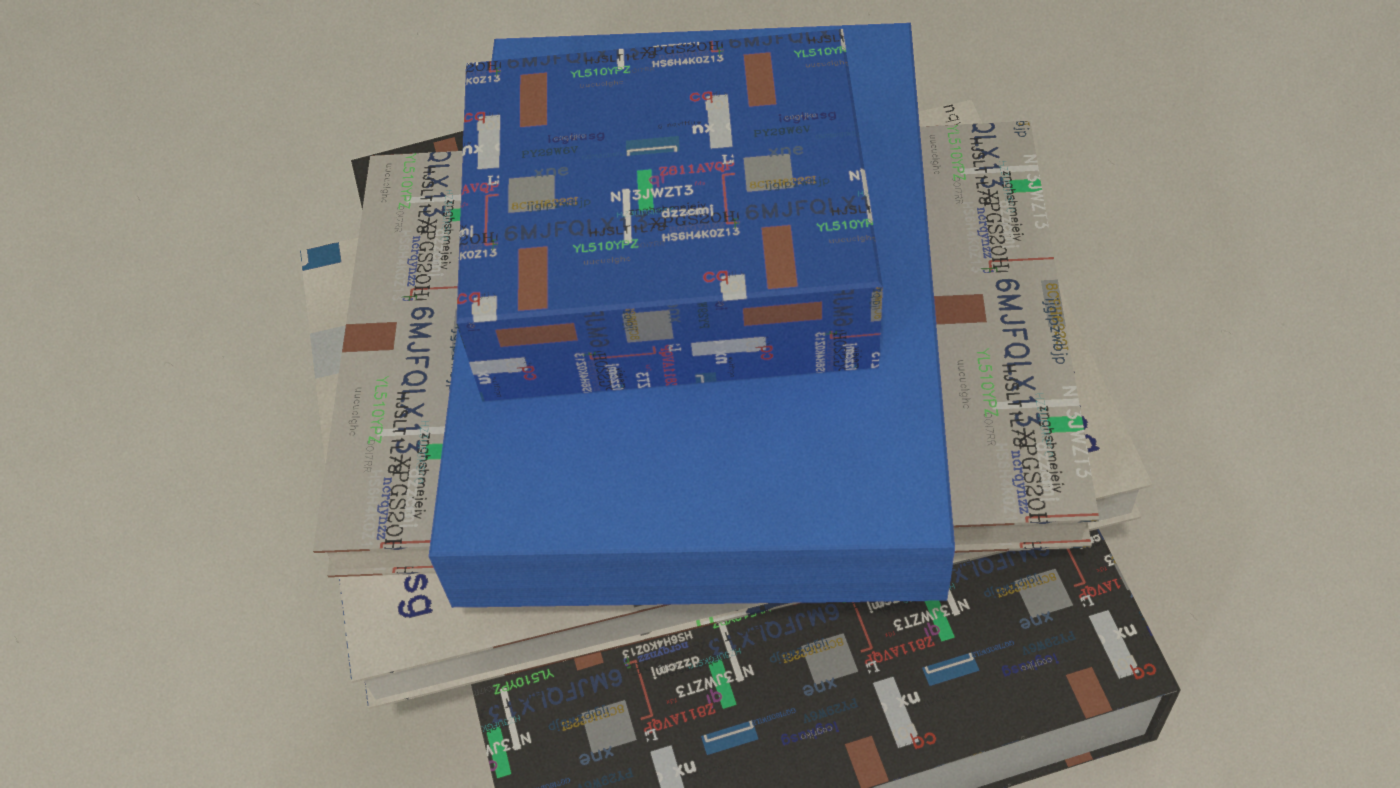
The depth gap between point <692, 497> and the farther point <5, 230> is 0.172 meters.
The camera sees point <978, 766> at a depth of 0.361 meters.
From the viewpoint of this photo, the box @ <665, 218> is 0.326 meters away.
